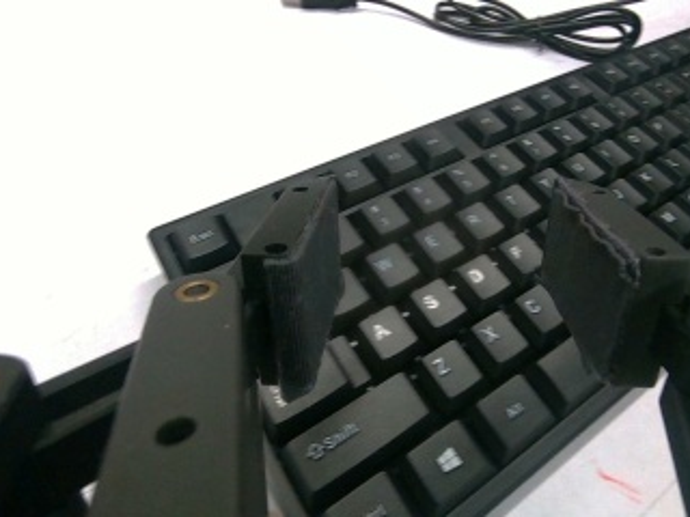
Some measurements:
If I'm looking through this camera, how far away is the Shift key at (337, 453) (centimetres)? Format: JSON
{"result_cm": 11.9}
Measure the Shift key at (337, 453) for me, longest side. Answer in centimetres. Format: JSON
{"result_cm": 3.8}
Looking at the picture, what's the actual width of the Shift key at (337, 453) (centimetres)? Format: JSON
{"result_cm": 1.7}
